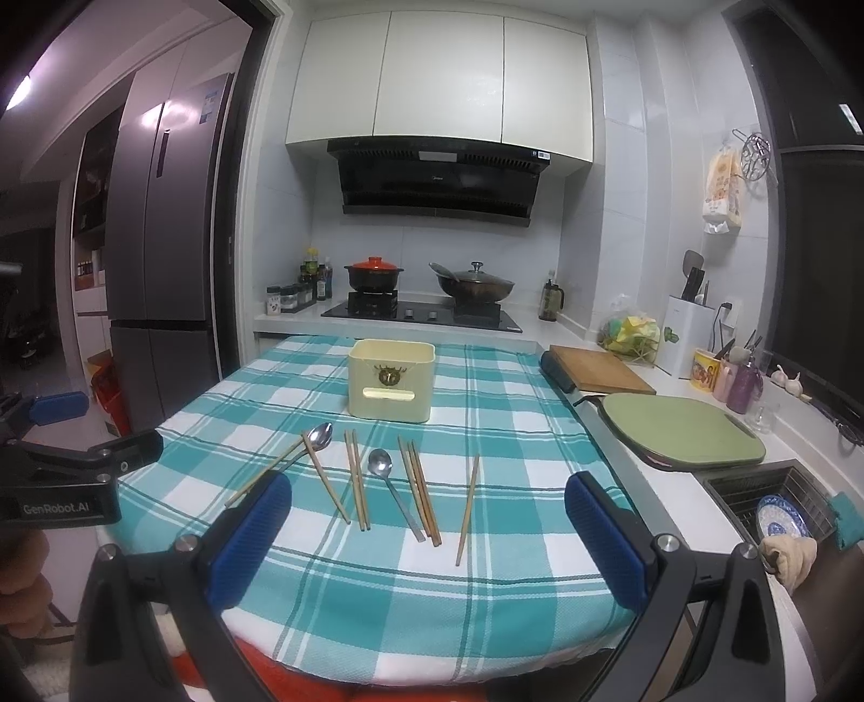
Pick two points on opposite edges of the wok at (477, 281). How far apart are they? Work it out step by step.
True span ≈ 28.5 cm
Edge pixels: (438, 283), (510, 281)
Apparent span = √((510 - 438)² + (283 - 281)²) = 72 px
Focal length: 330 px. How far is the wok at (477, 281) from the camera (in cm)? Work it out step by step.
Depth = focal length × true span / apparent span = 330 × 28.5 / 72 = 130.6 cm
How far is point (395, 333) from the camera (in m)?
1.08
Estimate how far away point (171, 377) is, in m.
1.15
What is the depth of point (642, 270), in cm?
100.7
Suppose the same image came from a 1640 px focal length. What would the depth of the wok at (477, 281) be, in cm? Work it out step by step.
Depth = focal length × true span / apparent span = 1640 × 28.5 / 72 = 649.2 cm
